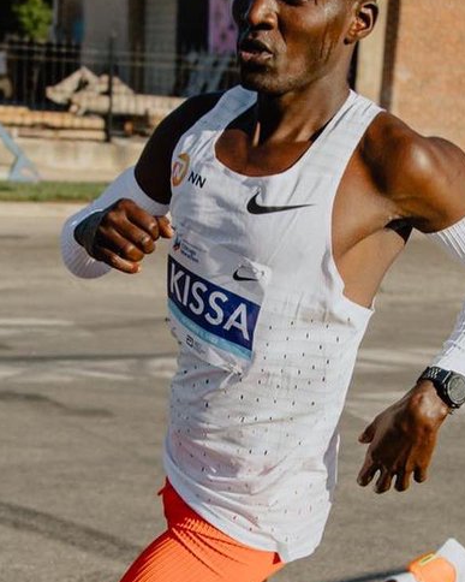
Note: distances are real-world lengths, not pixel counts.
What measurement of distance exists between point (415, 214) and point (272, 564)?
788 millimetres

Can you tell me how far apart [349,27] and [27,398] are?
5.73 m

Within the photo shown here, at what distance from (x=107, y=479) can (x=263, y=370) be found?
154 inches

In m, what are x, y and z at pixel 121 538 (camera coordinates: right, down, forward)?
(-0.46, 1.02, 5.81)

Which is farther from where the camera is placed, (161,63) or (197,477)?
(161,63)

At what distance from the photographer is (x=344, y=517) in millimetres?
6303

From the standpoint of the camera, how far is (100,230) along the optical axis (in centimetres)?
303

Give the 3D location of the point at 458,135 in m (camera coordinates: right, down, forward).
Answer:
(4.06, -2.78, 25.94)

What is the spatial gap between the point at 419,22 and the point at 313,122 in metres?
23.0

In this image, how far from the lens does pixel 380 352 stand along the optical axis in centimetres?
1053

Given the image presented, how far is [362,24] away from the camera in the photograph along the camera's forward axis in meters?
2.93

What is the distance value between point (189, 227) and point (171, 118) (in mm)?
347

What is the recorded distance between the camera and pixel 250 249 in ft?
9.23

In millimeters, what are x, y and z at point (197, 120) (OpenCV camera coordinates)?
(-74, -359, 3083)

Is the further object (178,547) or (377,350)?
(377,350)

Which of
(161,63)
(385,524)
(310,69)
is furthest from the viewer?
(161,63)

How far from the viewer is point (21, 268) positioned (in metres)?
14.3

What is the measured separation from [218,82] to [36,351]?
2305cm

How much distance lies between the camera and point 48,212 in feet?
64.7

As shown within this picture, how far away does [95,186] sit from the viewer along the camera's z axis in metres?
22.7

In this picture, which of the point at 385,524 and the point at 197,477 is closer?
the point at 197,477

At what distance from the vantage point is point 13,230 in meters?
17.9

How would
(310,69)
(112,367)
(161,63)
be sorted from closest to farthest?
(310,69)
(112,367)
(161,63)
